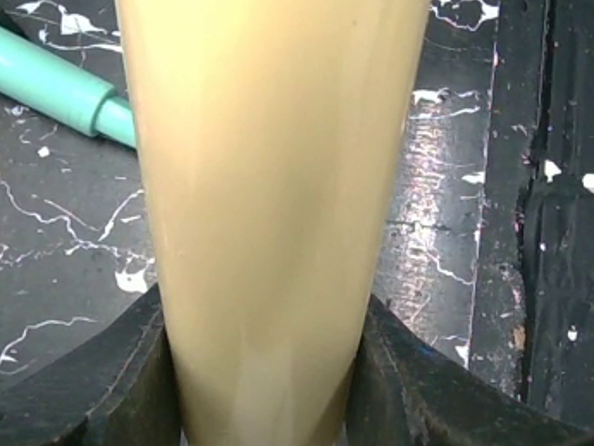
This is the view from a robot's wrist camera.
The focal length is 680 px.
- distance camera the point at x=104, y=221
- 15.0in
- Check whether the distance from the camera to the point at x=544, y=209 is below 20in.
- yes
- Estimate how far the point at x=422, y=195 lies from the point at x=544, y=231 in the physical scene.
- 3.0in
- Given 6.5in, is the point at x=389, y=252 nearer the camera than that?
- no
- Okay, the point at x=200, y=371 versus the point at x=422, y=195: which one's closer to the camera?
- the point at x=200, y=371
